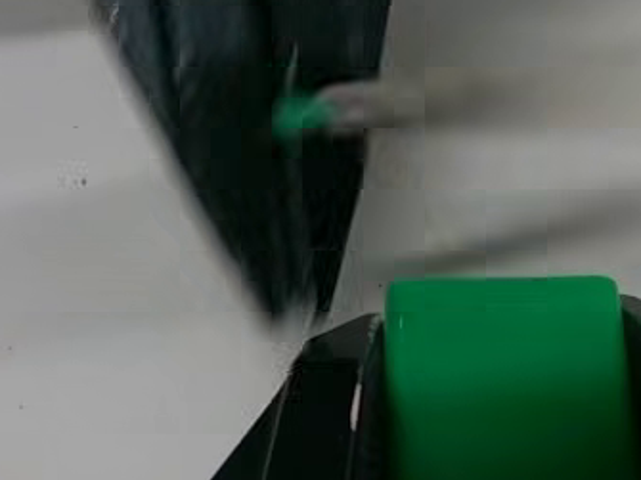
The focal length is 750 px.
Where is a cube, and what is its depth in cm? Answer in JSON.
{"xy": [506, 408], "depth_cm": 7.9}
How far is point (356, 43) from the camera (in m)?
0.080
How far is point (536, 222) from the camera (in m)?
0.122
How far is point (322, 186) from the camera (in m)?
0.082
